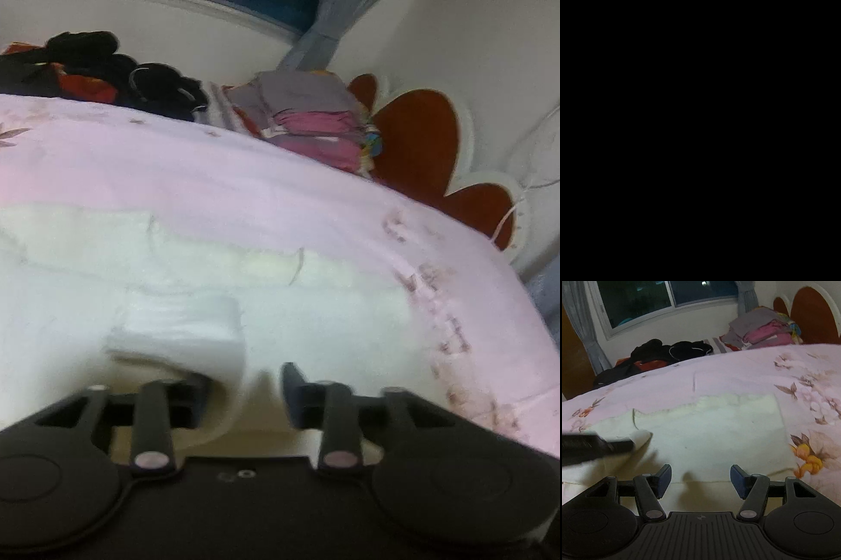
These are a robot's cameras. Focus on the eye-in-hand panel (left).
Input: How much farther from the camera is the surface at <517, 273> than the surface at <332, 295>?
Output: That's about 65 centimeters.
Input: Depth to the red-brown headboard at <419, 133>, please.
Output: 128 centimeters.
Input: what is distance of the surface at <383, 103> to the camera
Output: Close to 146 centimeters.
